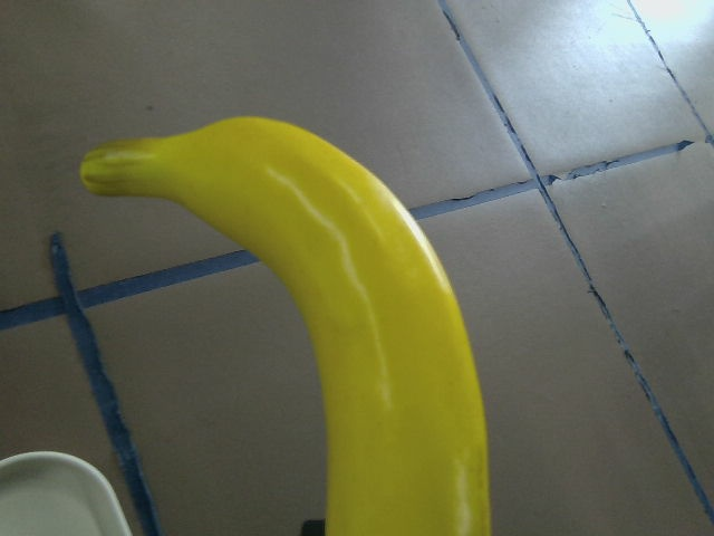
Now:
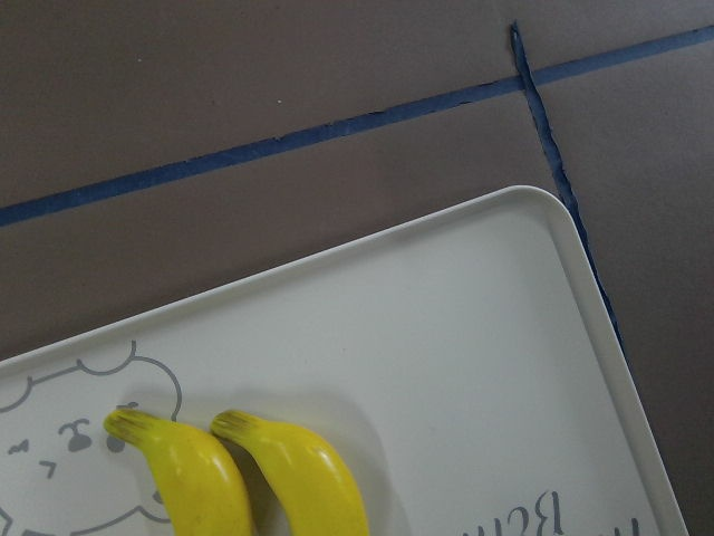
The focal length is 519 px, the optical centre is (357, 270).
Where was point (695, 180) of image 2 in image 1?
[299, 402]
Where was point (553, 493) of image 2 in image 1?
out of view
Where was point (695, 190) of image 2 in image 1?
[300, 414]
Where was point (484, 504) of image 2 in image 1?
out of view
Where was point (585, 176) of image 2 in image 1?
[150, 418]
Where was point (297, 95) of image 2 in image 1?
out of view
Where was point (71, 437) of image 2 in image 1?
out of view
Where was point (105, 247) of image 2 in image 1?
out of view
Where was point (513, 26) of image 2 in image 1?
[53, 238]
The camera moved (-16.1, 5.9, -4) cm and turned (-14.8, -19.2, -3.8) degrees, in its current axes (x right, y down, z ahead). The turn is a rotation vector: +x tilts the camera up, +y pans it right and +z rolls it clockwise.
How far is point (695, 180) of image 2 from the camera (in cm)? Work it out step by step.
Same point in image 1: (299, 402)
Lens distortion: small
Corrected for the turn = (299, 402) rotated by (14.8, 19.2, 3.8) degrees = (471, 267)
Parallax in x = 471 - 695 = -224 px
Pixels from centre = 471 - 357 = 114 px
Depth = (focal length * move right - pixels from centre * move ahead) / parallax = (519 * (-16.1) - 114 * (-4)) / (-224) = (-8355.9 - (-456)) / (-224) = -7899.9 / (-224) = 35.3 cm
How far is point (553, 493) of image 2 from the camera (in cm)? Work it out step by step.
Same point in image 1: out of view, so can't triangulate
Depth ~ 31.4 cm
